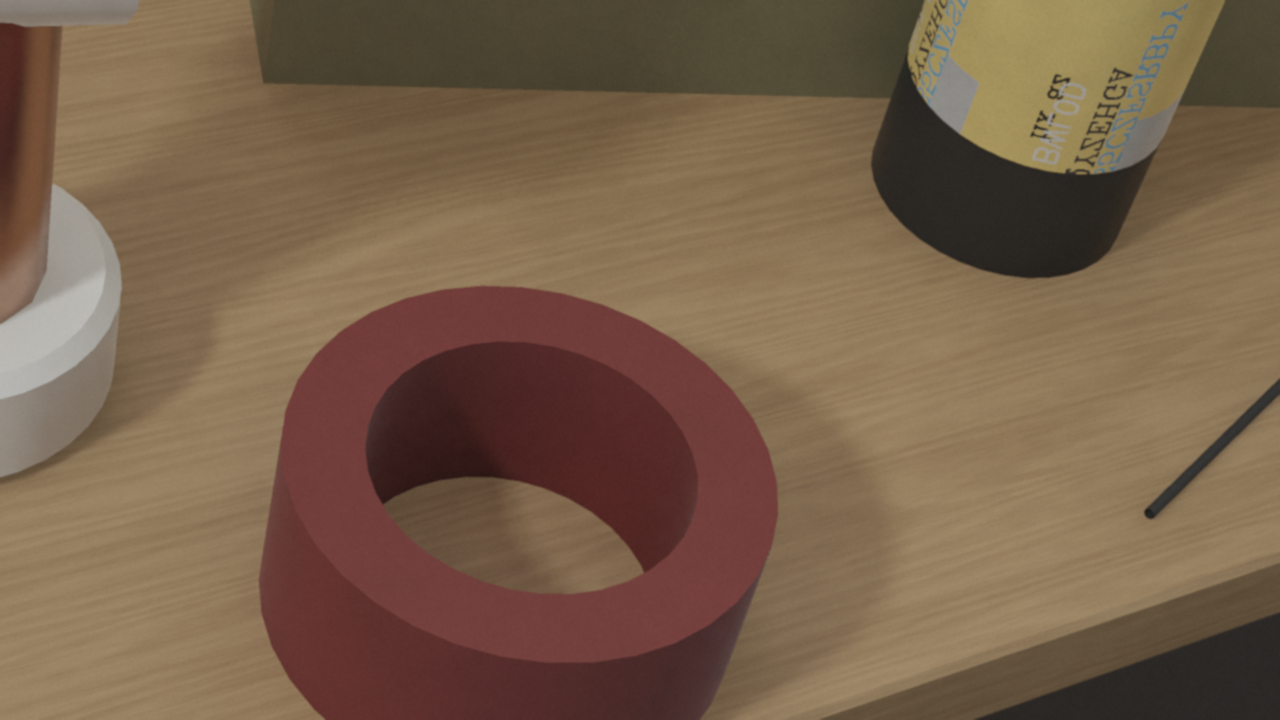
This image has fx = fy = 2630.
Between the spot at (306, 526) and the spot at (870, 94), the one that comes first in depth is the spot at (306, 526).
The distance separating the spot at (341, 627) and the spot at (1012, 129) is roughly twenty-five centimetres.
From where the picture was taken, the spot at (449, 77) is about seventy-five centimetres away.
